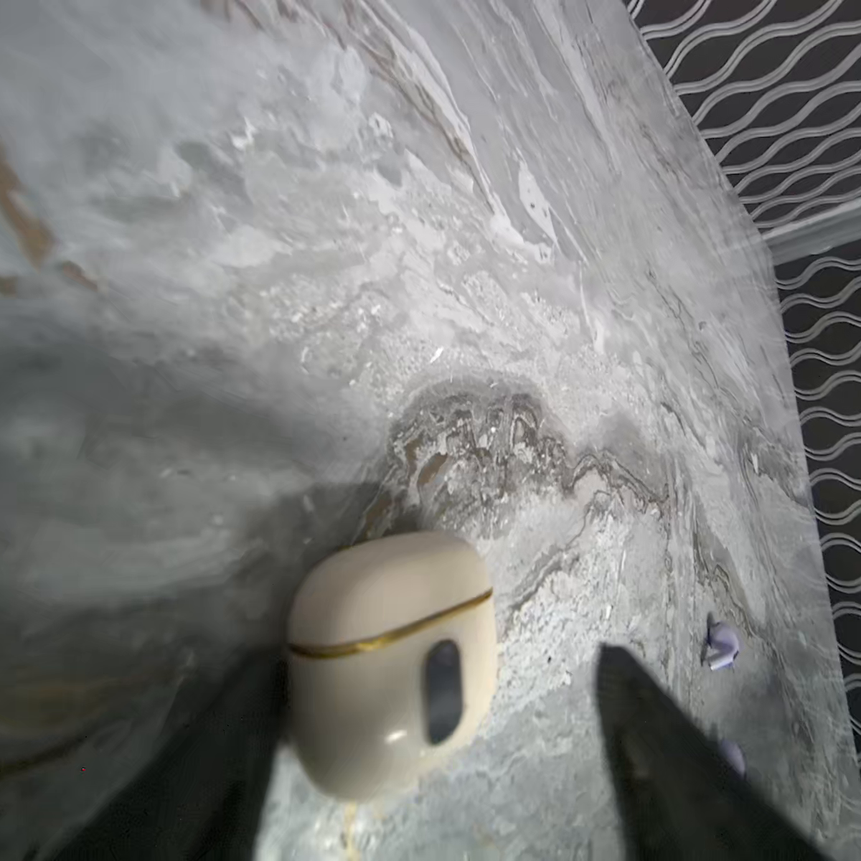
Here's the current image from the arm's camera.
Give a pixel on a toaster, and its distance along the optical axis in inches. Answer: I don't see any toaster in this image.
